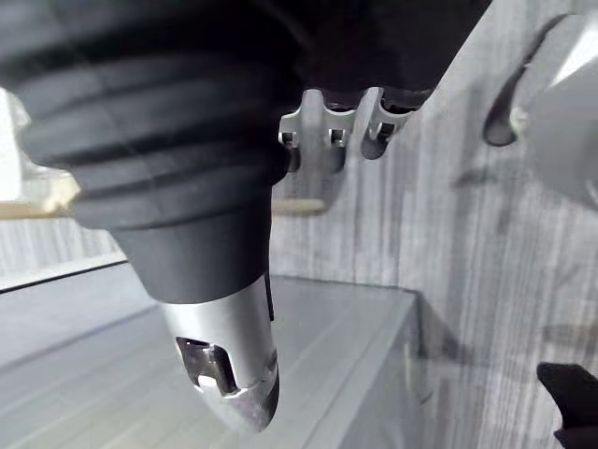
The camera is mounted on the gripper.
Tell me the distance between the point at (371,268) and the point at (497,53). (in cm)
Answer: Around 45.3 cm
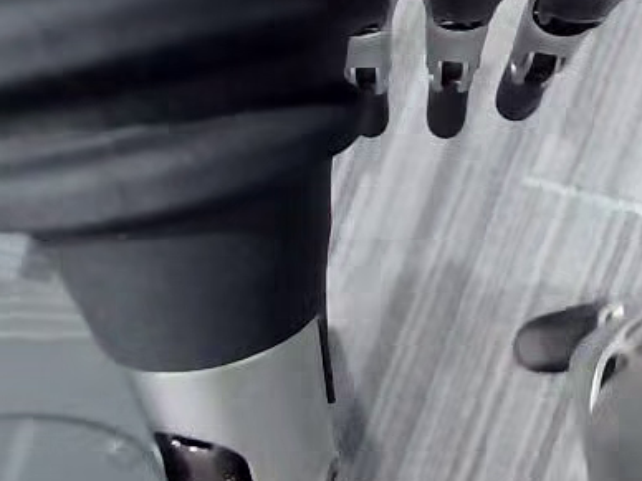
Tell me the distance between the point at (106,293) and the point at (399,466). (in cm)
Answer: Around 60.7 cm
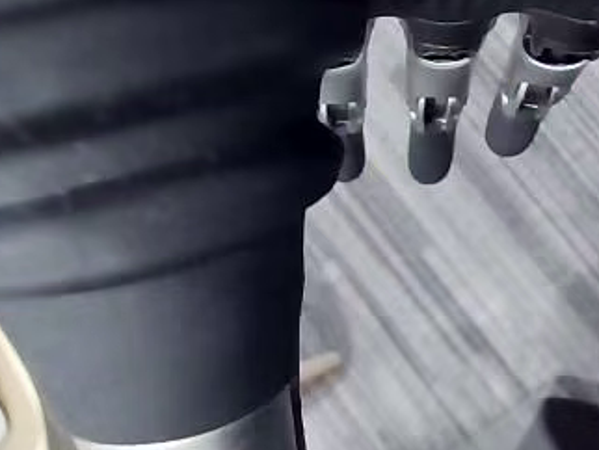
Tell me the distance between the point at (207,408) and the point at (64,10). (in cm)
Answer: Around 3.9 cm
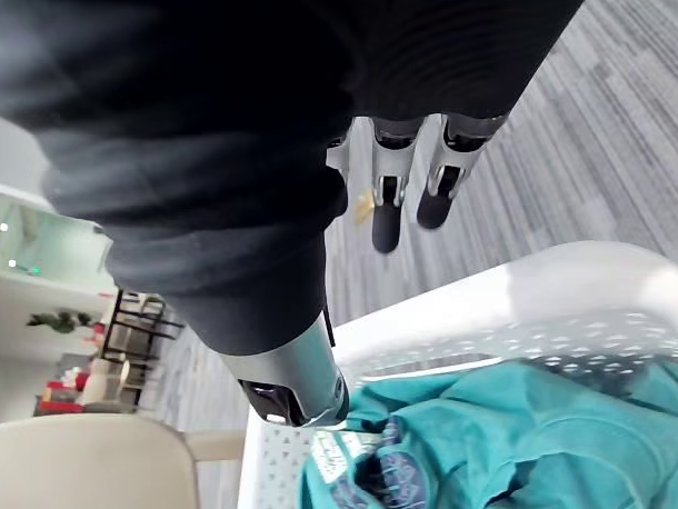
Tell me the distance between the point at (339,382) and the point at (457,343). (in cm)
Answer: Around 8.9 cm
